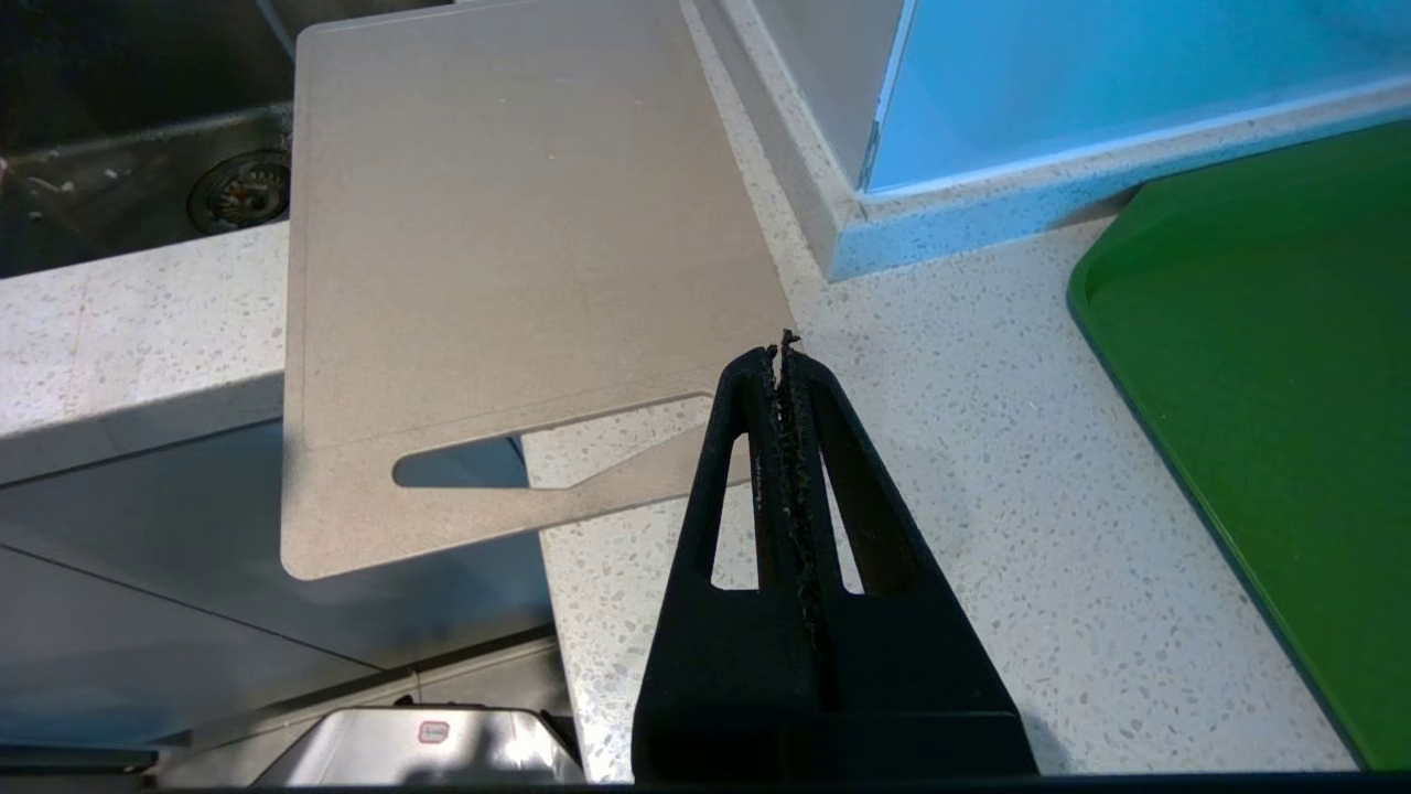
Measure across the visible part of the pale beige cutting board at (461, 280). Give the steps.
Real size: about 25.2 cm
Edges: (289, 306), (762, 236)
Apparent size = sqrt((762 - 289)^2 + (306 - 236)^2) = 478 px
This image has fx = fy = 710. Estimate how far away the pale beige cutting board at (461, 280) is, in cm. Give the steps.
Depth = focal length * real size / apparent size = 710 * 25.2 / 478 = 37.4 cm
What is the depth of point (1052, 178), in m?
0.350
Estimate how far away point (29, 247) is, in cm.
66.0
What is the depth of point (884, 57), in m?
0.278
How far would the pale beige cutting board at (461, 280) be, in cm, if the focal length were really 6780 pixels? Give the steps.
Depth = focal length * real size / apparent size = 6780 * 25.2 / 478 = 357.4 cm
